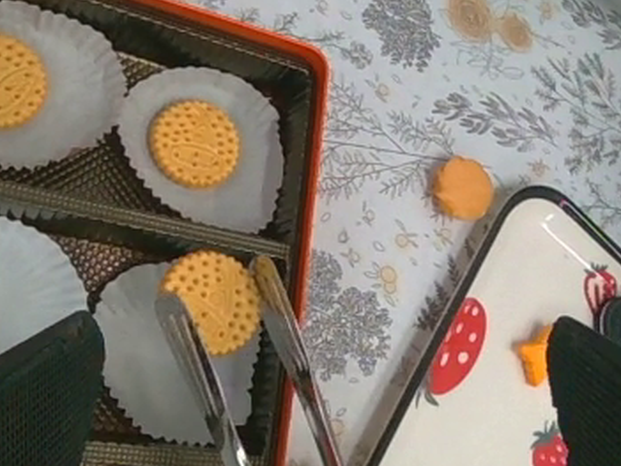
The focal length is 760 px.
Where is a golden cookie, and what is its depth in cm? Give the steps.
Position in the image: (211, 300)
Opposite edges: (185, 256), (250, 339)
Size in pixels = sqrt((250 - 185)^2 + (339 - 256)^2) = 105 px
Actual size ≈ 4.8 cm
Depth = focal length * actual size / size in pixels = 760 * 4.8 / 105 = 34.7 cm
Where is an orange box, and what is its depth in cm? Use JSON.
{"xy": [301, 156], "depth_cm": 39.9}
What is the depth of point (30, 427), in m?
0.114
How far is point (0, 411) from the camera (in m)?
0.104
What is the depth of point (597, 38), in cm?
59.2
